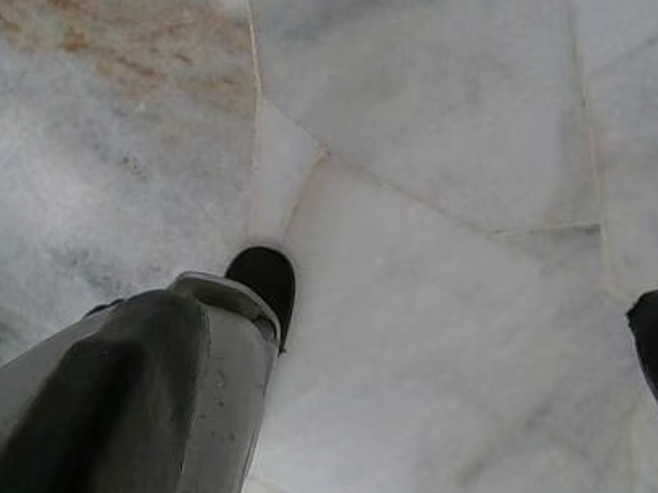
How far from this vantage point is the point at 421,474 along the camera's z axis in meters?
0.657

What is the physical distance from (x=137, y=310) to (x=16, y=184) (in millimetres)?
621

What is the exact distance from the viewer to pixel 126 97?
64.3 cm

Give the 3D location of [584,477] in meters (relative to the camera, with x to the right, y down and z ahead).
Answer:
(0.264, 0.239, 0.665)

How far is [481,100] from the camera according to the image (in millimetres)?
642

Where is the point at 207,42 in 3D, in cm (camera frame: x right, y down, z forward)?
(-12.1, -20.3, 64.3)

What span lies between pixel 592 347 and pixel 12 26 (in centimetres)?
66.4

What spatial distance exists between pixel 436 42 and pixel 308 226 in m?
0.220

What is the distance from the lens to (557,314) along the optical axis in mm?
657

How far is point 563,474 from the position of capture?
0.664m

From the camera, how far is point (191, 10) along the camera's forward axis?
63.8 cm

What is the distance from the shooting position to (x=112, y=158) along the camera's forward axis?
2.108 ft

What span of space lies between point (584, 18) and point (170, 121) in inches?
16.81

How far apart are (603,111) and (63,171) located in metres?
0.543

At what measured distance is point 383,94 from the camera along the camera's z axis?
0.633 meters

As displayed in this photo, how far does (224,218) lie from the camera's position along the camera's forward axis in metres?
0.653

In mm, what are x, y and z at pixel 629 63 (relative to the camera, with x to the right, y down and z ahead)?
(303, -185, 649)

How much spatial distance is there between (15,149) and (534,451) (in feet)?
1.986
